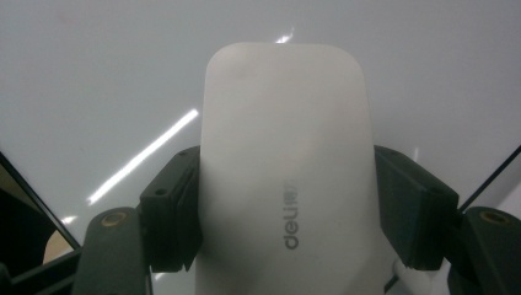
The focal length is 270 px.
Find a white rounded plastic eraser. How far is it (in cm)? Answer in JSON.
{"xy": [288, 199], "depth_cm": 8.8}
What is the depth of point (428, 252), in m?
0.071
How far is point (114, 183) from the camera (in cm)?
13.0
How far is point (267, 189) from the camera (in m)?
0.088
